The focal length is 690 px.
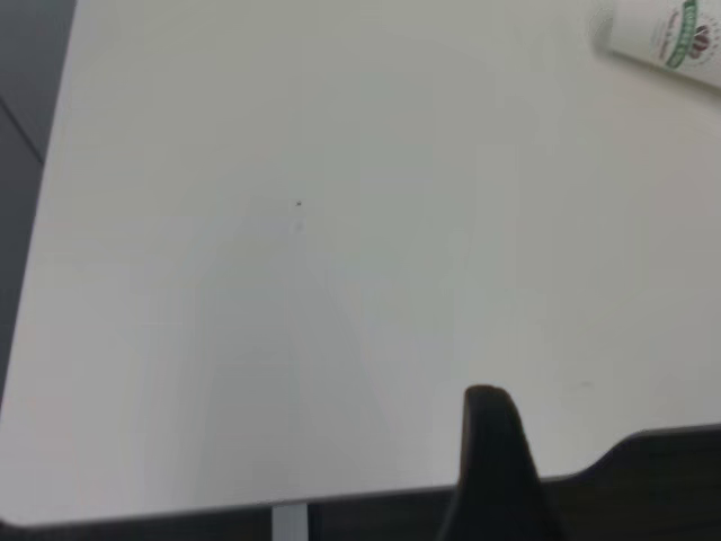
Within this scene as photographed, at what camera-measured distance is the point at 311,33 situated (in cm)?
66.0

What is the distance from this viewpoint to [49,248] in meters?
0.559

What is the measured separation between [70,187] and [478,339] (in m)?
0.361

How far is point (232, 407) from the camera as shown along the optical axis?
49.2 cm

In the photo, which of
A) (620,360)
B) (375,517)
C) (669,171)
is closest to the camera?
(620,360)

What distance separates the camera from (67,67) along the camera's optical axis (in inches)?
25.55

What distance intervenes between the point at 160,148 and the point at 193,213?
0.077m

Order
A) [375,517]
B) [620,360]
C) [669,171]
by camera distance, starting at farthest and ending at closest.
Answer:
1. [375,517]
2. [669,171]
3. [620,360]

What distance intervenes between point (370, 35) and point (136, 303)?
1.088 ft

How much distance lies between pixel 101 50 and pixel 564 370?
508 millimetres

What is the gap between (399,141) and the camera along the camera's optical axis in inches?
23.58

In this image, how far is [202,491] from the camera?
46.6 cm

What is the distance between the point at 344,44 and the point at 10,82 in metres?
0.705

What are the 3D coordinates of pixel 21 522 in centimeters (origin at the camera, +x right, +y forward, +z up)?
(-22.8, 45.9, -16.1)

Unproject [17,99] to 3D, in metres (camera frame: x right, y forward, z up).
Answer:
(-0.567, 1.128, 0.290)

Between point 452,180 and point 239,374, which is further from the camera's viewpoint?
point 452,180

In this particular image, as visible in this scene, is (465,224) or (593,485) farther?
(593,485)

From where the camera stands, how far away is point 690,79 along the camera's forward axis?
0.623 metres

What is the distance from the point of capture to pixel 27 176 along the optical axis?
3.843 feet

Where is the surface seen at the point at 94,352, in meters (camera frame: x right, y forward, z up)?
(-0.203, 0.515, -0.055)

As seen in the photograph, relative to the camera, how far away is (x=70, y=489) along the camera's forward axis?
0.469m

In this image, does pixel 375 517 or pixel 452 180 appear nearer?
pixel 452 180

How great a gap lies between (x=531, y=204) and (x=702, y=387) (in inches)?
7.36
